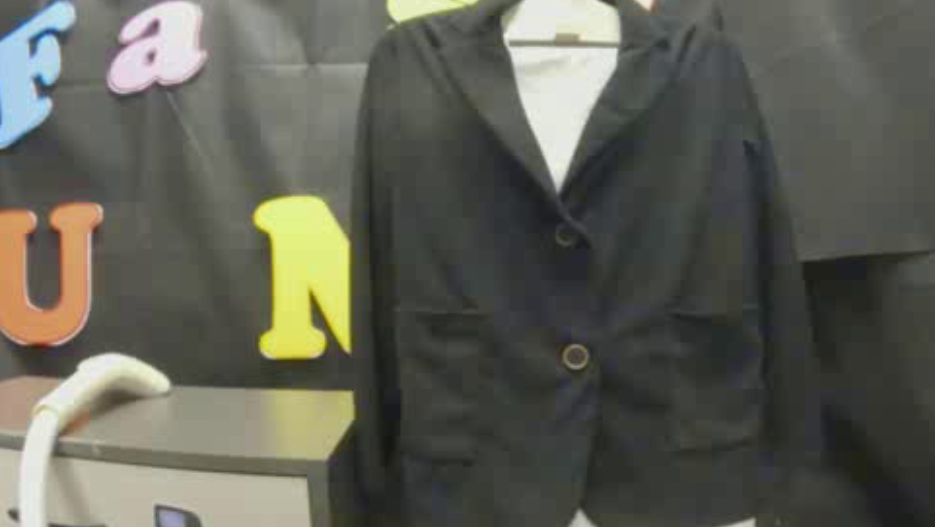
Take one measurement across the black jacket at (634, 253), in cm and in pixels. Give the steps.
True size: about 44.5 cm
Edges: (351, 269), (794, 245)
Size in pixels = sqrt((794 - 351)^2 + (269 - 245)^2) = 444 px
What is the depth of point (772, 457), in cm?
57.2
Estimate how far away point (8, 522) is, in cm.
41.4
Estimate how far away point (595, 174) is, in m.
0.567
